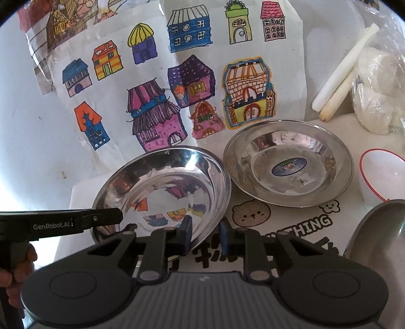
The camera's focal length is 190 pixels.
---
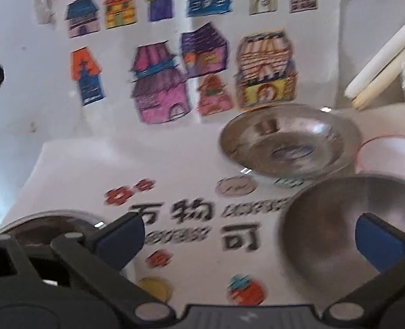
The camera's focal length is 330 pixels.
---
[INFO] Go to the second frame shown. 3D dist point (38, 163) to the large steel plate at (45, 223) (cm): 19.1
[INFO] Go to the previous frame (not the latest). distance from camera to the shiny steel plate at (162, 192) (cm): 20.2
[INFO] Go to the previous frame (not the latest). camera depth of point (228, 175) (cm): 17.8
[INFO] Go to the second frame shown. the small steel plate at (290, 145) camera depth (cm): 37.5
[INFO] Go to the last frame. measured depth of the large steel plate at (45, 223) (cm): 26.7
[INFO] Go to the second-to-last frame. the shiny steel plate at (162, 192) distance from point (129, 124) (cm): 12.4
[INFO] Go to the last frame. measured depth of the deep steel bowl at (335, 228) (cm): 22.3
